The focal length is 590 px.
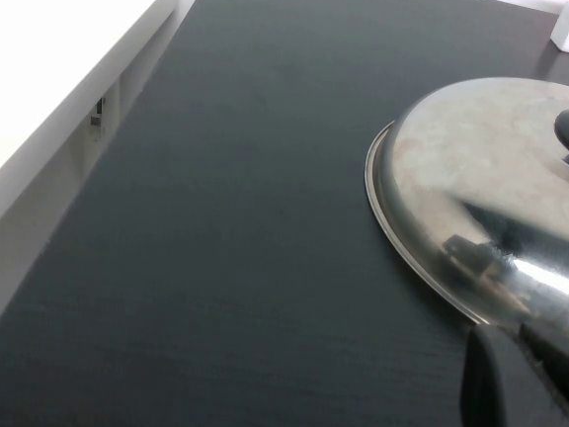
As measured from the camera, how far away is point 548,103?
33.4cm

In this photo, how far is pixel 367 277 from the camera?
0.840 ft

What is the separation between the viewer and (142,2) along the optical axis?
567mm

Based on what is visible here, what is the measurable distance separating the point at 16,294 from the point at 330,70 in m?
0.257

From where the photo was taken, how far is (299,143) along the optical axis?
0.327 m

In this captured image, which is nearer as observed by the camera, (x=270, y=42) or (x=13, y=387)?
(x=13, y=387)

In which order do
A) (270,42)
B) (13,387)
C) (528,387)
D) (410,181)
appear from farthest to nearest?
(270,42) → (410,181) → (13,387) → (528,387)

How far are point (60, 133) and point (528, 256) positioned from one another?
318 mm

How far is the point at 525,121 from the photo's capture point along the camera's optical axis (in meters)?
0.314

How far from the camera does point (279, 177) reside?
0.983 feet

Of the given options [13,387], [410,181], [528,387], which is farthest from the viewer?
[410,181]

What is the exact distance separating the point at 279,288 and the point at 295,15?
29.2 cm

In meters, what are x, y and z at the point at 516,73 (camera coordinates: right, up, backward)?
(0.173, 0.105, -0.452)

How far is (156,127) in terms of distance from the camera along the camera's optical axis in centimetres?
31.6

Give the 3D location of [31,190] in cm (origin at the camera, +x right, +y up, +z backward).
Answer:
(-17.3, 1.6, -40.8)

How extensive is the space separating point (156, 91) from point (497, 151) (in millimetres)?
188

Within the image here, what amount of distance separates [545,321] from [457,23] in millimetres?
345

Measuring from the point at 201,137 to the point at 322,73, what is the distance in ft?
0.395

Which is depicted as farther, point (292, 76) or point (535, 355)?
point (292, 76)

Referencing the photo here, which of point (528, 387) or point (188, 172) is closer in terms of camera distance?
point (528, 387)

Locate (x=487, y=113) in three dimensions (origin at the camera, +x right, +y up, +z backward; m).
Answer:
(0.108, 0.054, -0.321)

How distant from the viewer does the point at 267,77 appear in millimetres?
379

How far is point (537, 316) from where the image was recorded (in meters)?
0.240
